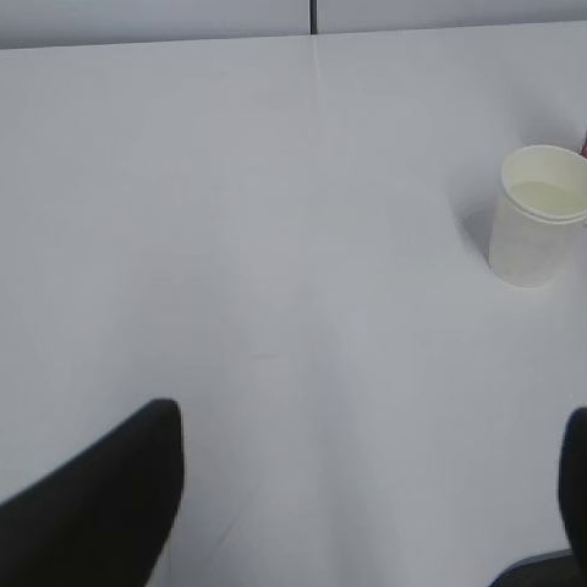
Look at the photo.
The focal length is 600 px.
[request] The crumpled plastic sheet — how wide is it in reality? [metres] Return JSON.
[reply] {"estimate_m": null}
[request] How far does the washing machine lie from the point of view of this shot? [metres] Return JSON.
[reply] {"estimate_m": null}
